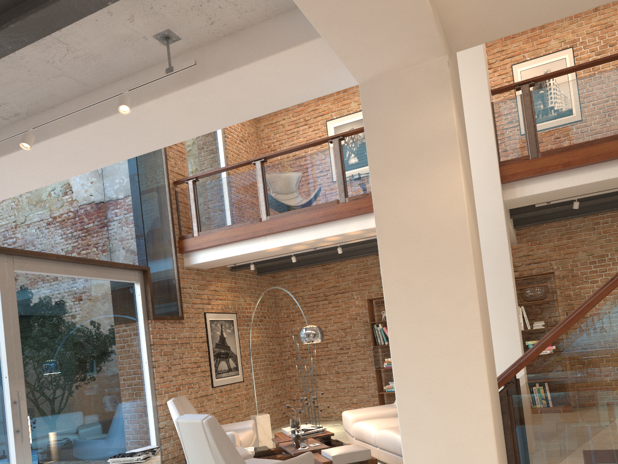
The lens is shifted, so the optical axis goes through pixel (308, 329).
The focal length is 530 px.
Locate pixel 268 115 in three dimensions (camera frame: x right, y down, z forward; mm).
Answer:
(-802, -4296, 10519)

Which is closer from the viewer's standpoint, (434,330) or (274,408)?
(434,330)

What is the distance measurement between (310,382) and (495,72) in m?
6.30

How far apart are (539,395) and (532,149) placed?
13.3ft

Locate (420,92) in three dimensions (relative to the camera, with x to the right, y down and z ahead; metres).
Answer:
(0.54, -1.15, 2.55)

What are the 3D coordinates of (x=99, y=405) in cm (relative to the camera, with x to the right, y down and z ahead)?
(-249, 89, 624)

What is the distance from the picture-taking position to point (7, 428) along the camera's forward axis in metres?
5.17

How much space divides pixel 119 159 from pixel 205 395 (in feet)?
16.1

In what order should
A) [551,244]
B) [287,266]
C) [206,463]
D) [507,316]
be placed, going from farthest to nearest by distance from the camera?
[287,266] → [551,244] → [507,316] → [206,463]

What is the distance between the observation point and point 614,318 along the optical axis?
2.66 m

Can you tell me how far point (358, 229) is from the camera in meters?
6.76

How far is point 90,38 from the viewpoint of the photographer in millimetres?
2543

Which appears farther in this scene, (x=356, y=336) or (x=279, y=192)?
(x=356, y=336)

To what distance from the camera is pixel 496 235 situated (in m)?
5.93

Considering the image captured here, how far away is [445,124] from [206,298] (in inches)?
246

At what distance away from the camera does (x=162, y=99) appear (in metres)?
2.84

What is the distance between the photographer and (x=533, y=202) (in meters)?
6.30

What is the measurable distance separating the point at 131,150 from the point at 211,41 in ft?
3.53

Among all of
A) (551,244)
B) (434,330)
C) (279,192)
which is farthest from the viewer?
(551,244)

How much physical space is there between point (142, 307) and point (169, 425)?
164 cm

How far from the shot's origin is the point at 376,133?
2643 mm

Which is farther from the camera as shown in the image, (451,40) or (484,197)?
(484,197)

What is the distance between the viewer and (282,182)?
717 cm
